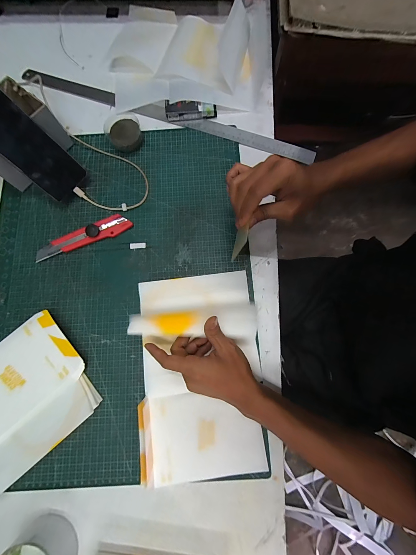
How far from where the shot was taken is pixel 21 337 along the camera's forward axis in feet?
1.16

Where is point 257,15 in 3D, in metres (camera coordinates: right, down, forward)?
(0.112, -0.593, 0.520)

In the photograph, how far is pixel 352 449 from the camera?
0.28 meters

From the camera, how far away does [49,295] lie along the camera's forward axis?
0.39 m

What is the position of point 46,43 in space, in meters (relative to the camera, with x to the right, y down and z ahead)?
(-0.358, -0.517, 0.508)

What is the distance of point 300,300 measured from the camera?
46.4cm

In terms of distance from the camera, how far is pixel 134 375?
35.7cm

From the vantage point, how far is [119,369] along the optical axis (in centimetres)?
35.9

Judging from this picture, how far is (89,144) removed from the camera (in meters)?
0.46

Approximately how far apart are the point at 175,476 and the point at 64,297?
32.1 centimetres

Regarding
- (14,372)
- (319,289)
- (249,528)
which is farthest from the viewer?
(319,289)

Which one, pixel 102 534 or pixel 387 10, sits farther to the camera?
pixel 387 10

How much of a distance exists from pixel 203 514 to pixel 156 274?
35.0 cm

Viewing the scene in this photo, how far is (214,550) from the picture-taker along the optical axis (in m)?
0.31

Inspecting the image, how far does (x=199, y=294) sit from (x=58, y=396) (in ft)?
0.84

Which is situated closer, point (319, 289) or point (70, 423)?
point (70, 423)

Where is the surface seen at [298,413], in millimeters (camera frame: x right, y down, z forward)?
(118, 178, 300)

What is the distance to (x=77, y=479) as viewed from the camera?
1.078 ft

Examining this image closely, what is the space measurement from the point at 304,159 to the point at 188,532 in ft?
2.04

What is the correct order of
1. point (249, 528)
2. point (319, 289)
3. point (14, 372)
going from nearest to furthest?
1. point (249, 528)
2. point (14, 372)
3. point (319, 289)

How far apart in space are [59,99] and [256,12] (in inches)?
18.87

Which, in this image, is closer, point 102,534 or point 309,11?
point 102,534

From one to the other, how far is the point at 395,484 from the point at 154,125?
0.66m
